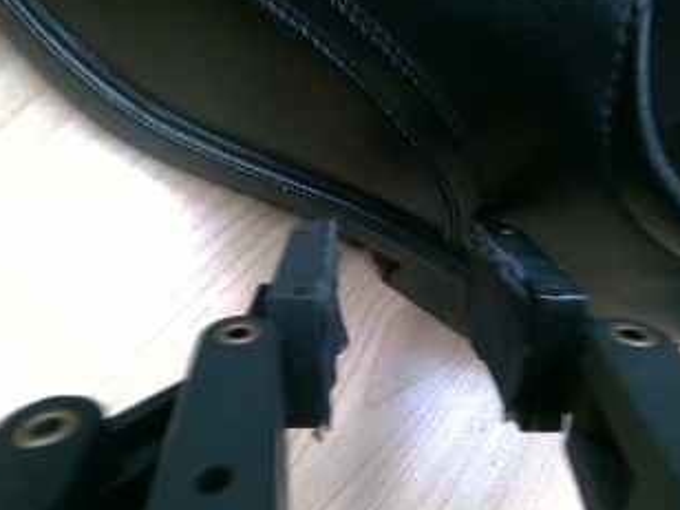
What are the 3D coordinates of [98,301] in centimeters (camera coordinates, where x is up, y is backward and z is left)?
(-1.1, -11.7, 5.8)

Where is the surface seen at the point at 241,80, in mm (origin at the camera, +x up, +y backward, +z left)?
(34, -94, 19)

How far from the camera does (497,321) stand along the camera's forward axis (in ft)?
0.281

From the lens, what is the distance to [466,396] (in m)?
0.147

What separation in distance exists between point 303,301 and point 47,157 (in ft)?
0.291

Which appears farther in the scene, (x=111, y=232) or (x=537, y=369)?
(x=111, y=232)

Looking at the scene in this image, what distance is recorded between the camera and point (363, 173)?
10.3 centimetres

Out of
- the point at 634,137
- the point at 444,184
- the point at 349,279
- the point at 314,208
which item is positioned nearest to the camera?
the point at 634,137

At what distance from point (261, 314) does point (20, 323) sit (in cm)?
6.5

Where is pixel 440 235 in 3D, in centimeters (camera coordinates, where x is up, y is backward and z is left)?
(0.5, -11.2, -2.4)

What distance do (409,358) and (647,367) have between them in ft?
0.281

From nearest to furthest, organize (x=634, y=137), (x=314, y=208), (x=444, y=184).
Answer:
(x=634, y=137) → (x=444, y=184) → (x=314, y=208)

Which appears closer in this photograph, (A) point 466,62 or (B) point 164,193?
(A) point 466,62

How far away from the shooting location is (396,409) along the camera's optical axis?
0.138 m

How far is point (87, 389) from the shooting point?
11.1 cm

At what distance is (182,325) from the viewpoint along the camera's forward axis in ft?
0.403

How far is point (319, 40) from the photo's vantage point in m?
0.081

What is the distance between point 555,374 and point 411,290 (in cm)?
6.9

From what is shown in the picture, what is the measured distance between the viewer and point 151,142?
0.406 ft

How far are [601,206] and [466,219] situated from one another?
0.087 feet

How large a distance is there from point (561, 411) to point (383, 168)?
0.056m

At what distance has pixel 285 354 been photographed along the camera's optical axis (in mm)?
77

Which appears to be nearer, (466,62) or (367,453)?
(466,62)
